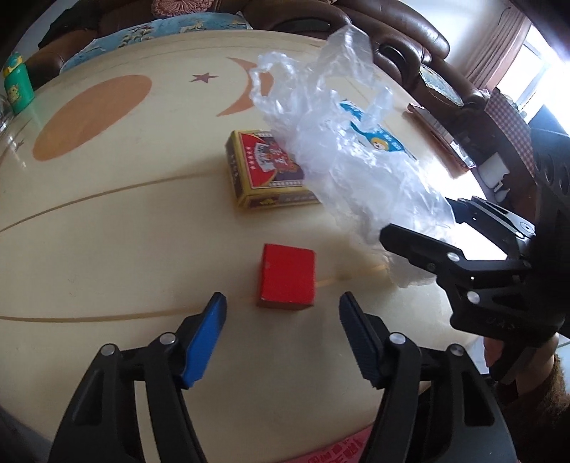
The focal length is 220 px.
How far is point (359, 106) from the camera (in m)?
0.263
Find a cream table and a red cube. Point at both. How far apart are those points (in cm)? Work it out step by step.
Cream table: at (106, 232), depth: about 12.3 cm
Red cube: at (286, 281), depth: about 10.8 cm
Offset in the image plane: about 13.4 cm
Depth offset = 12.3 - 10.8 = 1.5 cm
Total distance = sqrt(offset in the image plane^2 + depth offset^2) = sqrt(13.4^2 + 1.5^2) = 13.5 cm
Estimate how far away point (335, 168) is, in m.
0.114
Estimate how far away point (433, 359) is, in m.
0.061
